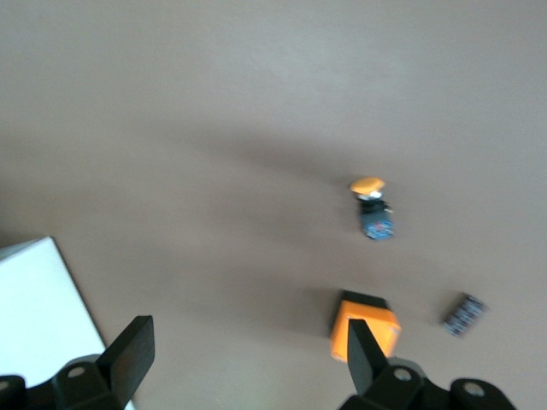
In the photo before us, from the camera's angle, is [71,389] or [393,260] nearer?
[71,389]

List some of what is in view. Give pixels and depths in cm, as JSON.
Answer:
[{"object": "orange cube", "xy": [381, 329], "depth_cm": 44.9}, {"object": "small flat black block", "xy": [464, 314], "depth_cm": 49.1}]

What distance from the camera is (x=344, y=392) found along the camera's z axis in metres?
0.564

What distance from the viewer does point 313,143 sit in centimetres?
44.2

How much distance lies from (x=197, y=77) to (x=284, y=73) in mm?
111

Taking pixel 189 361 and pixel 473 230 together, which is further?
pixel 189 361

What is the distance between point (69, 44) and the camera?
42.2 cm

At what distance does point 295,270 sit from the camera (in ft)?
1.639

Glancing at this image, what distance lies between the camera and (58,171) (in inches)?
18.73

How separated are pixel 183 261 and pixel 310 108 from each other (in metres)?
0.294

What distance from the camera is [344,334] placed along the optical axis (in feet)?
1.495

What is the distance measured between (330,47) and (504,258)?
0.383 metres

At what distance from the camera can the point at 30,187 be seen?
48.6 centimetres

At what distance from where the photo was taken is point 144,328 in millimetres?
138

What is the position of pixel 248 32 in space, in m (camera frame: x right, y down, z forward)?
(-0.034, -0.215, 0.405)

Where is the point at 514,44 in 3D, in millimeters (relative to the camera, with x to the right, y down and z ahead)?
(285, -193, 391)

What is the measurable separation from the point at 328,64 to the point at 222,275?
335mm

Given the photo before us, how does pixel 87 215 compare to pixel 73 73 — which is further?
pixel 87 215
